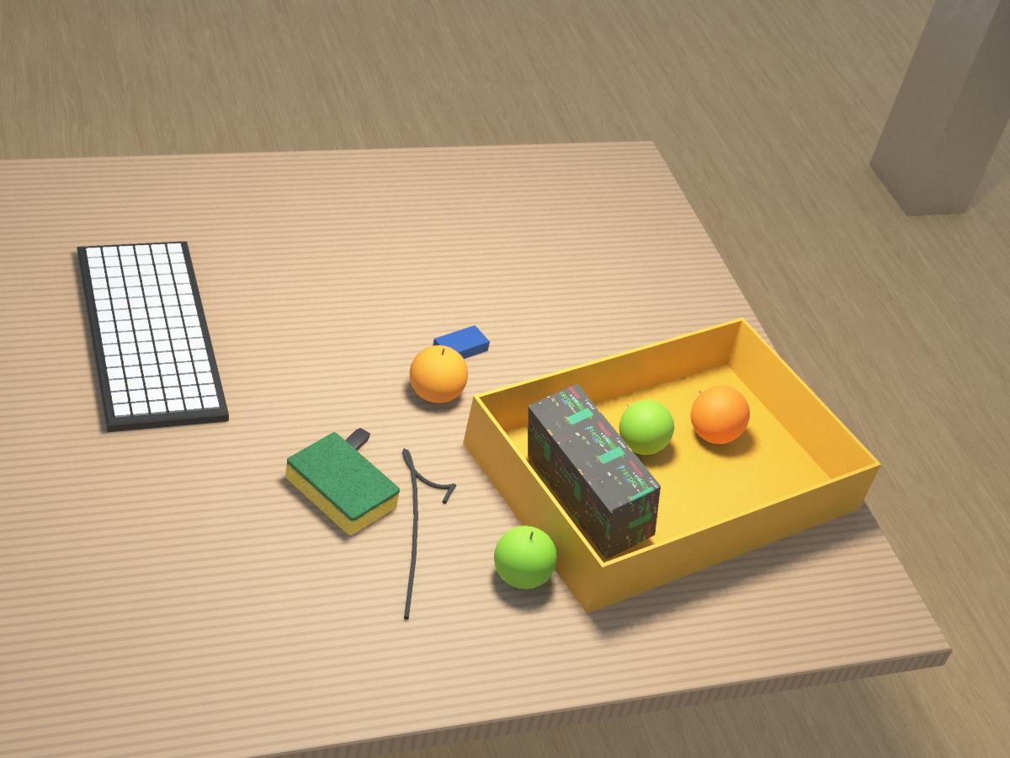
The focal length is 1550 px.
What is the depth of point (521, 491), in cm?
164.8
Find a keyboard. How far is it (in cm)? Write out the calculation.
Location: (150, 337)
Opposite edges: (93, 344), (206, 325)
Apparent size = sqrt((206 - 93)^2 + (344 - 325)^2) = 115 px
Physical size ≈ 12.9 cm
Depth = focal length * physical size / apparent size = 1550 * 12.9 / 115 = 173.9 cm
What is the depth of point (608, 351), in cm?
189.6
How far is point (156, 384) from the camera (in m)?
1.699
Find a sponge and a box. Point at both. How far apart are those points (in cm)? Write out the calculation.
Sponge: pixel (342, 483), depth ≈ 162.4 cm
Box: pixel (592, 471), depth ≈ 161.3 cm
Gap across the image ≈ 26.3 cm
Depth gap = 162.4 - 161.3 = 1.1 cm
Total distance = sqrt(gap across the image^2 + depth gap^2) = sqrt(26.3^2 + 1.1^2) = 26.3 cm
